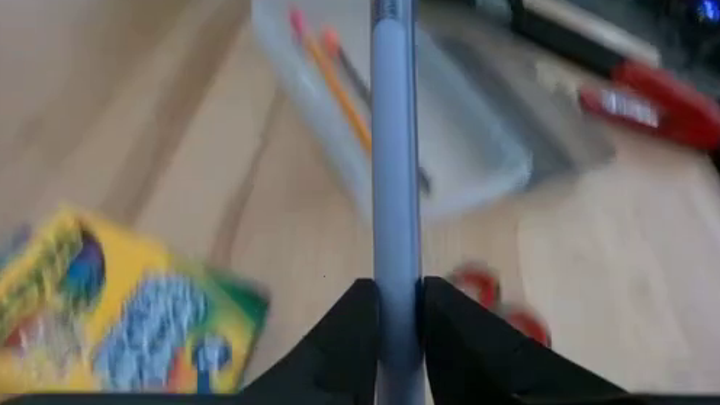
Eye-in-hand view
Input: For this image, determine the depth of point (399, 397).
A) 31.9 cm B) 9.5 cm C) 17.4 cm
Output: B
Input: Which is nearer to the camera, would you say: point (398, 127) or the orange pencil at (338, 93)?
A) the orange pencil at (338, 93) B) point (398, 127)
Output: B
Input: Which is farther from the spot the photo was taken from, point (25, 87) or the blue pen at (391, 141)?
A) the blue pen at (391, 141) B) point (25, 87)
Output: B
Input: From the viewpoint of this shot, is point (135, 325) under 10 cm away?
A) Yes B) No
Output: B
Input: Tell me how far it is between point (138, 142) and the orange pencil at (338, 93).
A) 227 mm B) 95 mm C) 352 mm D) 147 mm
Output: D
